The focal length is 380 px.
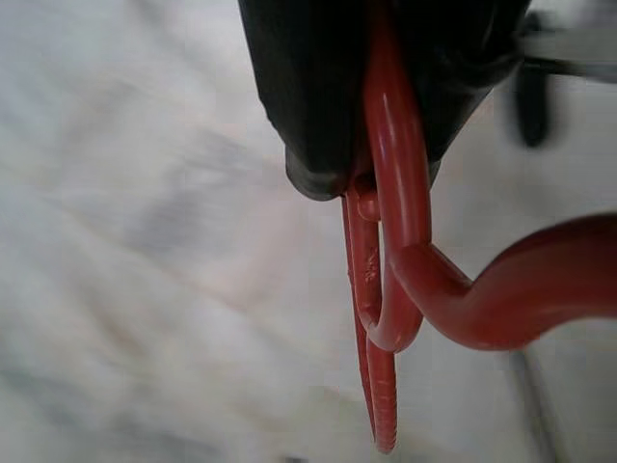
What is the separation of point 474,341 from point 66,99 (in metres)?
0.772

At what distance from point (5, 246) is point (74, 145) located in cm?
22.7

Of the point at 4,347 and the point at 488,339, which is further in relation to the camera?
the point at 4,347

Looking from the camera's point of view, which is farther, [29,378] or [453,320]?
[29,378]

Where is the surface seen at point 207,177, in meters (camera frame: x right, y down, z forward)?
(-0.158, -0.093, 0.592)

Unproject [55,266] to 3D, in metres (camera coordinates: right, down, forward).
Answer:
(-0.451, 0.051, 0.672)

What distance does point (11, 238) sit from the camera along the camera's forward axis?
2.217ft

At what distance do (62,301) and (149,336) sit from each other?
0.573ft

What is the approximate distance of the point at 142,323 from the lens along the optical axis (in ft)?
2.167

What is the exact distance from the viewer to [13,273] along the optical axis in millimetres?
681

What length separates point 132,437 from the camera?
68.2 centimetres

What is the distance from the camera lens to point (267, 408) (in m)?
0.650

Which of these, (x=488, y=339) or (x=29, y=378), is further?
(x=29, y=378)

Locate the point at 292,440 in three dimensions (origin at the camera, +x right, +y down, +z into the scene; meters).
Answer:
(-0.030, 0.346, 0.652)

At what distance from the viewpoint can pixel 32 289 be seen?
680 mm

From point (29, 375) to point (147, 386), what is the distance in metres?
0.227

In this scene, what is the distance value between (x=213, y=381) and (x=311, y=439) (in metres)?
0.194

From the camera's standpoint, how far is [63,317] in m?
0.679

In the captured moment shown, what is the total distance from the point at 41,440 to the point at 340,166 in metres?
0.892

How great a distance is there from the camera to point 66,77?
2.107 ft

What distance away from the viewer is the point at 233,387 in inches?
25.67
